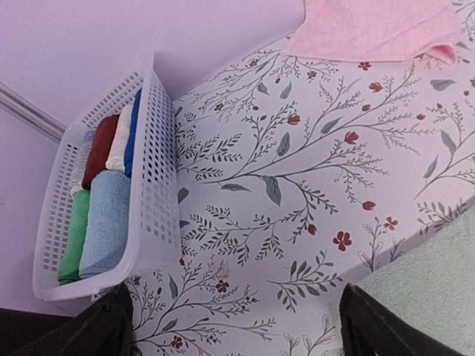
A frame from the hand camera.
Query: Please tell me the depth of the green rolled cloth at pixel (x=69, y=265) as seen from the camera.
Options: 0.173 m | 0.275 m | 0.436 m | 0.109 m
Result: 0.275 m
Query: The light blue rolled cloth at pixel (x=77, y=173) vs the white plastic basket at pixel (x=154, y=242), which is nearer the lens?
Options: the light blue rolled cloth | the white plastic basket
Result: the white plastic basket
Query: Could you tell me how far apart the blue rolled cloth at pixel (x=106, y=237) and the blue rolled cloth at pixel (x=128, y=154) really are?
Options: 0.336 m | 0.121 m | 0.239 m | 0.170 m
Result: 0.121 m
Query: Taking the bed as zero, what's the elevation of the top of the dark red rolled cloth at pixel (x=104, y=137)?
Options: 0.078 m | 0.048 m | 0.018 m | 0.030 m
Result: 0.078 m
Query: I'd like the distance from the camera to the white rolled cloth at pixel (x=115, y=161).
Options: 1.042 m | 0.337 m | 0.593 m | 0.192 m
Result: 0.337 m
